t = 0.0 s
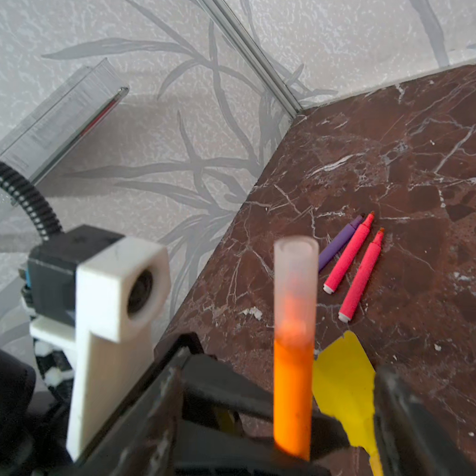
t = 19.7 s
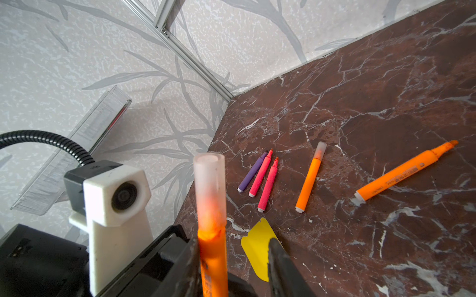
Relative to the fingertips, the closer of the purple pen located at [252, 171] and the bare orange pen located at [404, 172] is the bare orange pen.
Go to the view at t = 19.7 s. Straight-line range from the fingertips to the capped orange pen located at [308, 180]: 255 mm.
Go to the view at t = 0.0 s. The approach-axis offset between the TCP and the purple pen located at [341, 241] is 307 mm.
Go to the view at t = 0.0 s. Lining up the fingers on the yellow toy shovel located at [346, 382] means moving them 77 mm to the right and 211 mm down.
